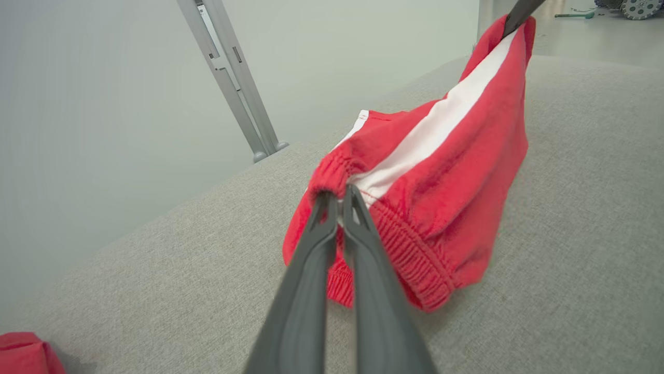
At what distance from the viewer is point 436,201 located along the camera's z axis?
125mm

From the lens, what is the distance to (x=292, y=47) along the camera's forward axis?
642 mm

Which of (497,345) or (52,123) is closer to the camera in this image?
(497,345)

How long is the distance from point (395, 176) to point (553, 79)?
1.530 ft

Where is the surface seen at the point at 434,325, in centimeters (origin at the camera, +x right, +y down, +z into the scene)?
(7.0, 9.9, 16.9)

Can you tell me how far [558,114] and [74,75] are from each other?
2.601ft

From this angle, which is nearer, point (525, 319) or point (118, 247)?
point (525, 319)

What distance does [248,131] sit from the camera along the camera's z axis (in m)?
0.68

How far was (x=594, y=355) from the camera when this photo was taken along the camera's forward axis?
0.462 ft

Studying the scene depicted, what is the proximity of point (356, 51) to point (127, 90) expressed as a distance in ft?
1.90

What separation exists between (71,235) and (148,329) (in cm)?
53.8

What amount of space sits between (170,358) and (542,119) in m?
0.46

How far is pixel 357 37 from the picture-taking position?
72.9 cm

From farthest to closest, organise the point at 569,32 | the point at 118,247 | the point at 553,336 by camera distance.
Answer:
the point at 569,32
the point at 118,247
the point at 553,336

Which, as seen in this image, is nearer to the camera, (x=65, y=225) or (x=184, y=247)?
(x=184, y=247)

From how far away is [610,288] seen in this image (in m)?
0.16

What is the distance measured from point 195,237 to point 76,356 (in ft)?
0.45

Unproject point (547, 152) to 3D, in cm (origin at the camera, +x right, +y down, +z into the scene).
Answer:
(23.4, -2.8, 26.8)

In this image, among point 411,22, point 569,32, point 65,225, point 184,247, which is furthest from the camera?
point 569,32

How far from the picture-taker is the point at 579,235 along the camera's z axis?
0.643 ft

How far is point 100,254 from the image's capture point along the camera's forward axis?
1.058 feet

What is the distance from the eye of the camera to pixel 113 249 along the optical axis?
325 millimetres

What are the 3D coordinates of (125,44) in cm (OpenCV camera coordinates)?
(-39.9, -25.9, 47.3)
